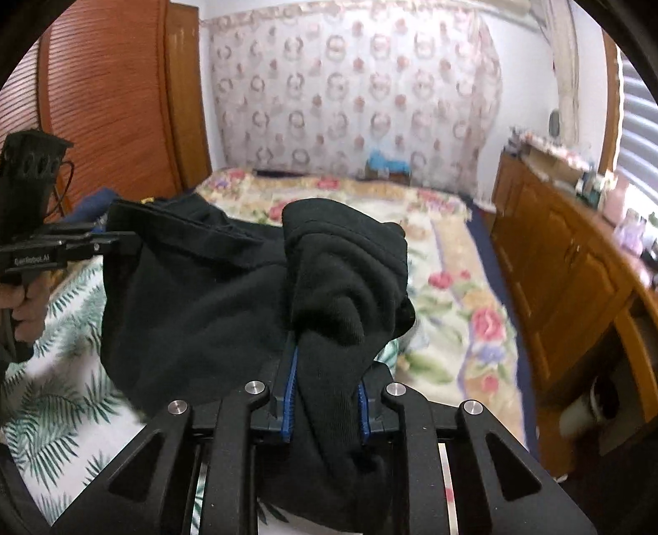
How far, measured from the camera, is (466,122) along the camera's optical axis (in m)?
1.436

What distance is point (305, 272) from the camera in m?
0.110

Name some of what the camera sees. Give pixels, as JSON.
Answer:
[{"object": "louvred wooden door", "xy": [109, 100]}]

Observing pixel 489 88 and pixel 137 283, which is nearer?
pixel 137 283

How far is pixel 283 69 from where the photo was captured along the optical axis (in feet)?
4.972

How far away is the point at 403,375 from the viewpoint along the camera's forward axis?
46.8cm

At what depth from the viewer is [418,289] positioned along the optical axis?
0.680 m

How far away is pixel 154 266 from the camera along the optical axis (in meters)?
0.156

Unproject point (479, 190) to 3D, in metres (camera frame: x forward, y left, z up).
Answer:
(1.717, -1.188, 0.607)

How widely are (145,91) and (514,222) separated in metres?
2.252

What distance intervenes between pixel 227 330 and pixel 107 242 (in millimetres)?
121

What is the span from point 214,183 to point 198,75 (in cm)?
130.1

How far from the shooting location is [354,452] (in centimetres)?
7.2

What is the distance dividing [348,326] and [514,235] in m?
1.757

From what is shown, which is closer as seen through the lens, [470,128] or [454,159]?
[470,128]

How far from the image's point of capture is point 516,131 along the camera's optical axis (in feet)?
3.955

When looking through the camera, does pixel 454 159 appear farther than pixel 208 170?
No

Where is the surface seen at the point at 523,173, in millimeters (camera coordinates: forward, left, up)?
(1206, -1234, 598)
